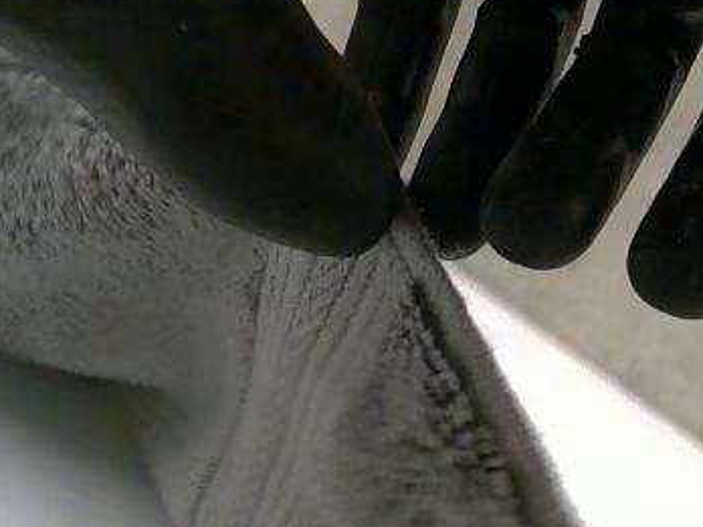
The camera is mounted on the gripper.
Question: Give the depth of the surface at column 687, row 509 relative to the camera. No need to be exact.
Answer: I'd say 515 millimetres.

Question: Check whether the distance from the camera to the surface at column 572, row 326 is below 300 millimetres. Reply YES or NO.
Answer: NO.

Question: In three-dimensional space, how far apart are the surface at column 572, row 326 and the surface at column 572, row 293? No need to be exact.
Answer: That's roughly 28 millimetres.

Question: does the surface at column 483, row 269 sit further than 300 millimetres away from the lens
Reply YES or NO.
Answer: YES.

